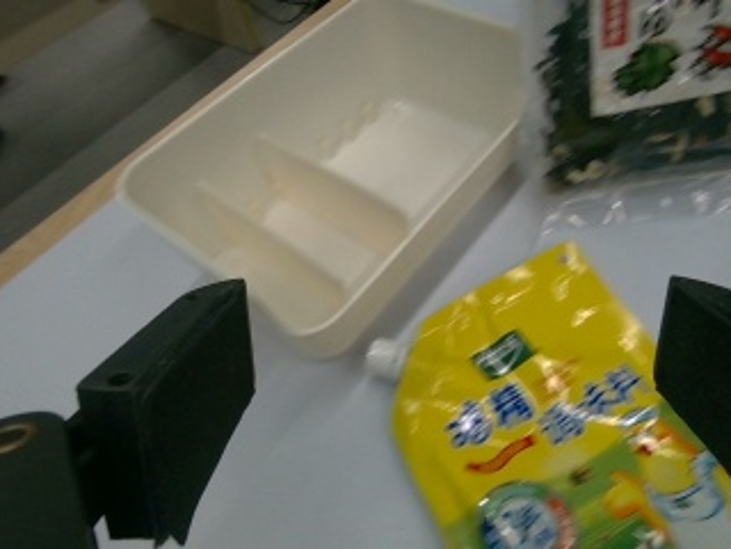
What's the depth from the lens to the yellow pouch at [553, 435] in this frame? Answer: 238 mm
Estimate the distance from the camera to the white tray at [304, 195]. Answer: 342 mm
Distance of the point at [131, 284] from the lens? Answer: 357 mm
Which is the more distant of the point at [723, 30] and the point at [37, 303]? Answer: The point at [37, 303]
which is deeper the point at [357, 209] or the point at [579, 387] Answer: The point at [357, 209]
